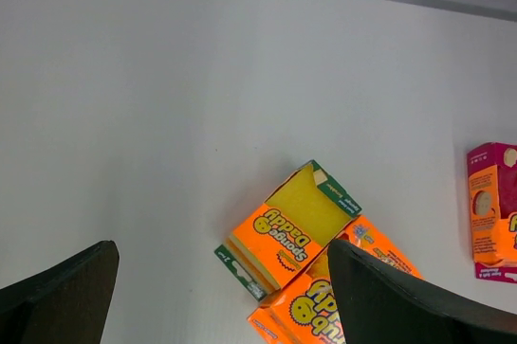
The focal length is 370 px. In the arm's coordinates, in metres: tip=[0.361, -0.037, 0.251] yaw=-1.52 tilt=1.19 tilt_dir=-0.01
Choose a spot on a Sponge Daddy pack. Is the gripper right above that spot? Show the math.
Sponge Daddy pack: at (493, 161)
Where the gripper would land: (189, 292)
Error right in the image ≈ 0.331 m
Error up in the image ≈ 0.141 m
Image right, in the arm's axes = (cos(yaw), sin(yaw)) = (cos(-1.52), sin(-1.52)) = (0.051, -0.999)
Image up, in the arm's axes = (-sin(yaw), cos(yaw)) = (0.999, 0.051)
Move = error right · image right + error up · image up = 0.331 · (0.051, -0.999) + 0.141 · (0.999, 0.051) = (0.158, -0.323) m
Goal = tip + move = (0.361, -0.037) + (0.158, -0.323) = (0.519, -0.360) m
Distance to move = √(0.158² + (-0.323)²) = 0.360 m
Lined up (within 0.02 m)? 0.360 ≥ 0.02, so no
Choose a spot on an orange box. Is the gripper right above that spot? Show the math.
Orange box: at (300, 313)
Where the gripper would land: (189, 292)
Error right in the image ≈ 0.098 m
Error up in the image ≈ -0.020 m
Image right, in the arm's axes = (cos(yaw), sin(yaw)) = (cos(-1.52), sin(-1.52)) = (0.051, -0.999)
Image up, in the arm's axes = (-sin(yaw), cos(yaw)) = (0.999, 0.051)
Move = error right · image right + error up · image up = 0.098 · (0.051, -0.999) + (-0.020) · (0.999, 0.051) = (-0.015, -0.099) m
Goal = tip + move = (0.361, -0.037) + (-0.015, -0.099) = (0.346, -0.136) m
Distance to move = √((-0.015)² + (-0.099)²) = 0.100 m
Lined up (within 0.02 m)? 0.100 ≥ 0.02, so no
